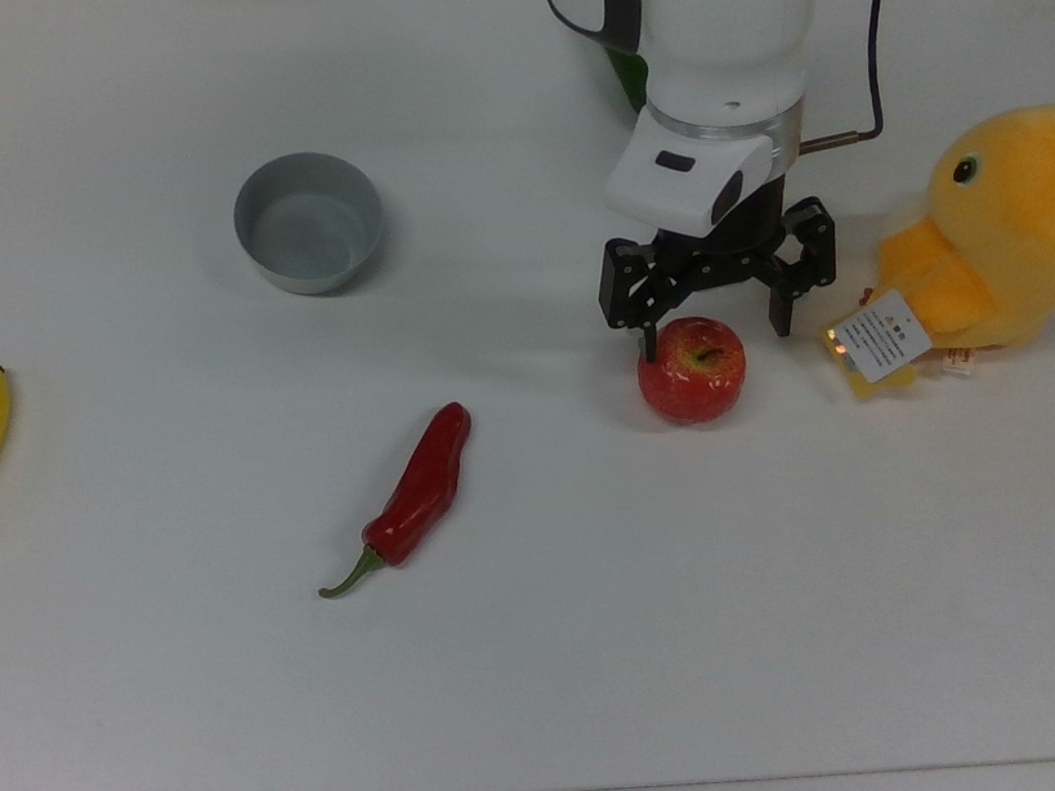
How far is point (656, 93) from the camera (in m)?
0.66
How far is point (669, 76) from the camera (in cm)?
64.3
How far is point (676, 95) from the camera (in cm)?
64.3
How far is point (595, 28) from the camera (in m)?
0.67
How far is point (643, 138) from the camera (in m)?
0.66
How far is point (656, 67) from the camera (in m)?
0.66
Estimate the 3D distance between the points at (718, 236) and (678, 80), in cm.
11.3
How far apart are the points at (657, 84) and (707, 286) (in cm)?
16.8
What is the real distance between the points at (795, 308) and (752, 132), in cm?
20.1
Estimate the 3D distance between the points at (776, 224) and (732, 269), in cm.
5.3
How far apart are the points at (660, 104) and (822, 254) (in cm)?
17.9
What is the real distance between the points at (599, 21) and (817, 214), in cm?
20.5
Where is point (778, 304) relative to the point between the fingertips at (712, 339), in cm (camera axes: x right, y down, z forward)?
3.8, -2.4, -2.4
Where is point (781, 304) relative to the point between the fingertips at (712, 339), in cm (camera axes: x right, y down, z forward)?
3.8, -2.4, -2.9
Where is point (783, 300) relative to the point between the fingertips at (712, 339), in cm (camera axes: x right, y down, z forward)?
3.8, -2.7, -3.4
